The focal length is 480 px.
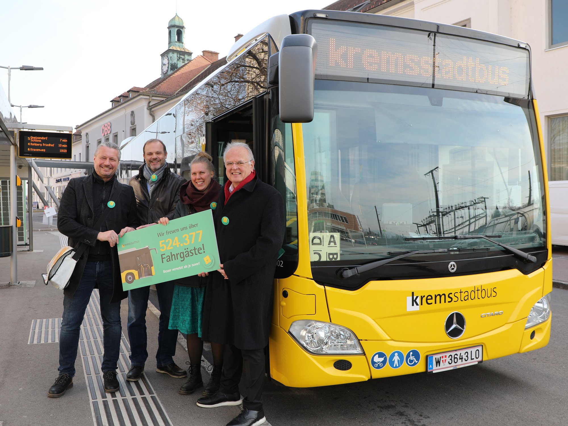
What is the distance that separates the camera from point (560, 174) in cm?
1424

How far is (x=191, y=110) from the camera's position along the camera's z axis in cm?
548

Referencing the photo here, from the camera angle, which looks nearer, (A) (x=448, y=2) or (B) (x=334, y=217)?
(B) (x=334, y=217)

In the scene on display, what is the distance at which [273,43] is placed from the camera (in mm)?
3375

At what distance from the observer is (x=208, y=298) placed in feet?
11.5

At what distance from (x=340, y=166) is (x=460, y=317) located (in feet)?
4.48

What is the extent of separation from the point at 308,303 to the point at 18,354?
3.42 metres

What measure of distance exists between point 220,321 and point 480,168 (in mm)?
2205

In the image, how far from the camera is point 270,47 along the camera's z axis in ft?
11.2

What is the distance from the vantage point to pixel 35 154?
893 cm

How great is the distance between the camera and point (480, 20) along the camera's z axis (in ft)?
52.3

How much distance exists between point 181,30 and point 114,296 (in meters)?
50.2

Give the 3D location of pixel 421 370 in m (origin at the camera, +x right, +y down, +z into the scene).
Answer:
(0.93, 1.07, 3.30)

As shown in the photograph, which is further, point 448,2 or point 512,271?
point 448,2

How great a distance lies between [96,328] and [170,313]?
2245mm

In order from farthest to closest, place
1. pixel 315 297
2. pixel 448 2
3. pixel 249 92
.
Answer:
pixel 448 2, pixel 249 92, pixel 315 297

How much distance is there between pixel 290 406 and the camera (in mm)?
3648

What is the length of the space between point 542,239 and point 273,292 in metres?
2.21

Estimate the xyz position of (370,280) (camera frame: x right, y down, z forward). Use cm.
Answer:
(57, 44, 318)

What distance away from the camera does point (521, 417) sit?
3.43 meters

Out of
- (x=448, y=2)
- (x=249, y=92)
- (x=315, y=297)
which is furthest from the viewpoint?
(x=448, y=2)

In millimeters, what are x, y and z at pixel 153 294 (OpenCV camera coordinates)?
(-2301, 1442, 8531)
